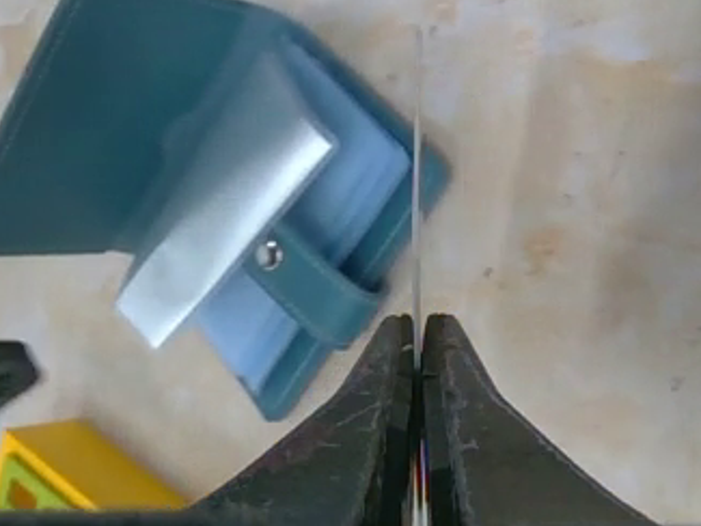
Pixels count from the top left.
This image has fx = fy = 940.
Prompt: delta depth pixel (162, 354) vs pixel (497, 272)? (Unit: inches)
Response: 3.5 inches

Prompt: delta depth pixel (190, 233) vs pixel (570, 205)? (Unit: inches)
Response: 2.0 inches

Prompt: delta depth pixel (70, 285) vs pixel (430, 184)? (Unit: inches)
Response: 4.5 inches

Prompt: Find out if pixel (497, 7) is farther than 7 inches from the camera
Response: yes

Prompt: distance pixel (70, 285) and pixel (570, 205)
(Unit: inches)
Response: 8.6 inches

